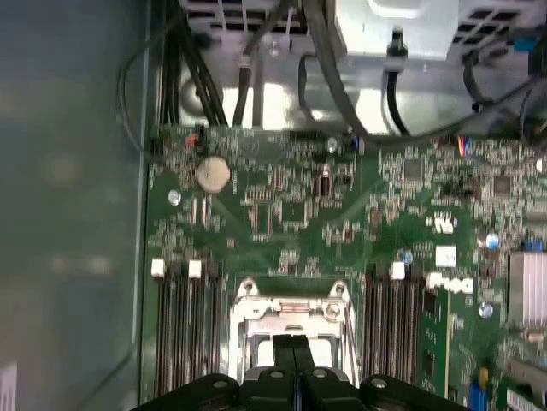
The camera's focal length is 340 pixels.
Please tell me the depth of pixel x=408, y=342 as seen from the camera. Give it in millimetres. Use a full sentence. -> In camera coordinates, pixel x=408, y=342 has a depth of 203 millimetres.
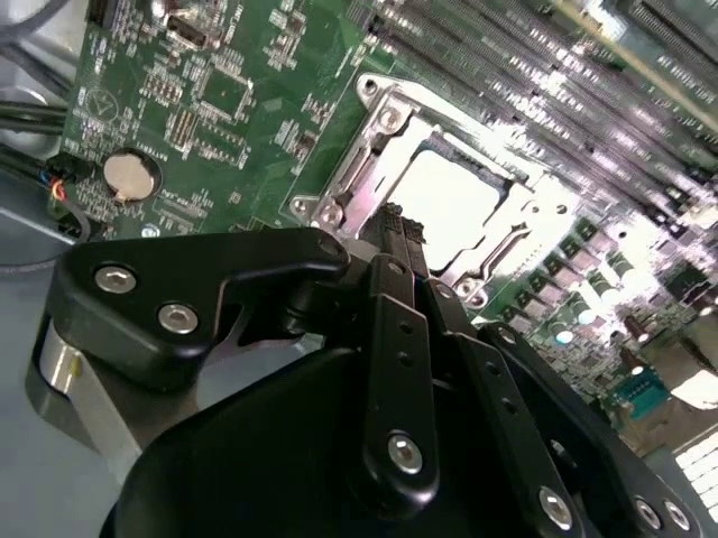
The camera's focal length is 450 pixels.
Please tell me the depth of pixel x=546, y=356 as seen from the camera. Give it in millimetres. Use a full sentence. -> In camera coordinates, pixel x=546, y=356 has a depth of 227 millimetres.
